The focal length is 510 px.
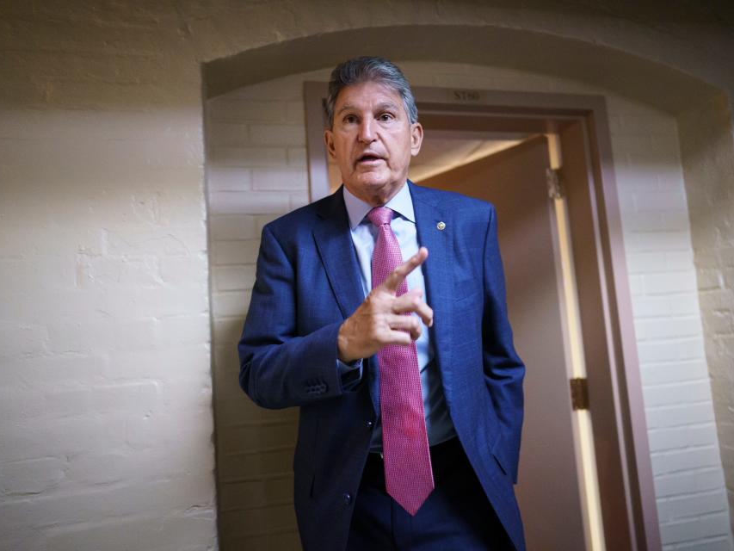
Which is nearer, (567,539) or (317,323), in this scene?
(317,323)

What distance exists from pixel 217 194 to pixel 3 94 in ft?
2.25

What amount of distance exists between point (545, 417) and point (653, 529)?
596mm

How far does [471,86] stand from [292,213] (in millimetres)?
1093

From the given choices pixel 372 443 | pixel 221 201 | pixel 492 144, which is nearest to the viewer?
pixel 372 443

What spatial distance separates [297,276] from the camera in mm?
1406

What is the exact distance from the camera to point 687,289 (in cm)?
225

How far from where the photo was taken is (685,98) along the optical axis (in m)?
2.22

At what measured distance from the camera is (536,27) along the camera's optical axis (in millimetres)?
1965

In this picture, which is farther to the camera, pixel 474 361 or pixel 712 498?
pixel 712 498

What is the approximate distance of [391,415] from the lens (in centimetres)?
127

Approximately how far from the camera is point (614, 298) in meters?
2.16

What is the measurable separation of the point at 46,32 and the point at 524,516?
2825 mm

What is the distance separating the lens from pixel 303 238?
1.44 metres

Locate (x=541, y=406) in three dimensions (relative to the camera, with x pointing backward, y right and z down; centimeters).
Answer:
(-242, 83, 62)

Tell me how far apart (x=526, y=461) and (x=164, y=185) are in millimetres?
2082

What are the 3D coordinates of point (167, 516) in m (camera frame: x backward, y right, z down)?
(-1.48, -0.57, 0.69)

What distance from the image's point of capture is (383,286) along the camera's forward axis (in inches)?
42.8

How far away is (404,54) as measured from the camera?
2064 millimetres

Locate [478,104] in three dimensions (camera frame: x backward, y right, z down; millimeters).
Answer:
(-2144, 467, -718)

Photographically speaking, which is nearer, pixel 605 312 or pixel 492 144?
pixel 605 312

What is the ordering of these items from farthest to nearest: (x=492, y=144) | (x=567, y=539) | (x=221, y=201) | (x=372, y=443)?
(x=492, y=144) → (x=567, y=539) → (x=221, y=201) → (x=372, y=443)

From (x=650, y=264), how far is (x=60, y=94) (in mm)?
2329
